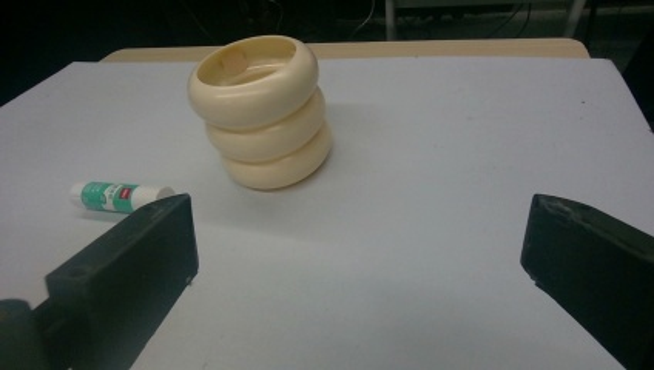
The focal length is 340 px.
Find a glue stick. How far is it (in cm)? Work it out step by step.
Location: (96, 196)
Opposite edges: (120, 212), (122, 184)
Size in pixels = sqrt((122 - 120)^2 + (212 - 184)^2) = 28 px
Actual size ≈ 2.4 cm
Distance = focal length * actual size / size in pixels = 340 * 2.4 / 28 = 29.1 cm
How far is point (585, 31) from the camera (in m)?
1.483
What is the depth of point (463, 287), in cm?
20.8
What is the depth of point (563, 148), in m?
0.272
